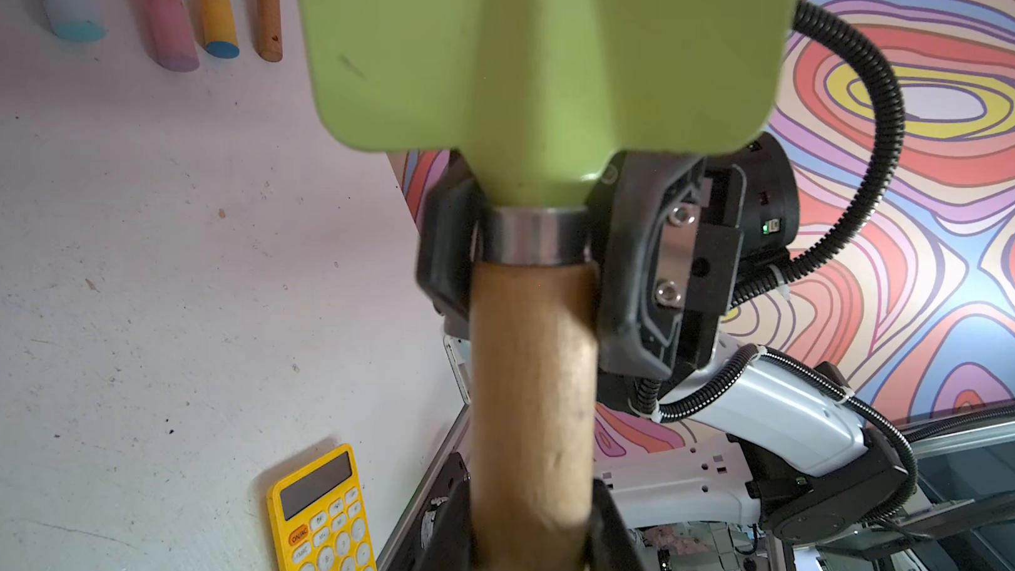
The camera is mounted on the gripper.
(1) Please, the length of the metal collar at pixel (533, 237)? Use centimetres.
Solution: 1.9 cm.
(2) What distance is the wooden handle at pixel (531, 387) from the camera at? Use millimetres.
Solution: 69 mm.
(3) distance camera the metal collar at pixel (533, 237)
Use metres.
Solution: 0.067 m.
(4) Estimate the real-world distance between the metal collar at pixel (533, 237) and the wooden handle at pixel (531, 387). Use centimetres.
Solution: 2.3 cm.
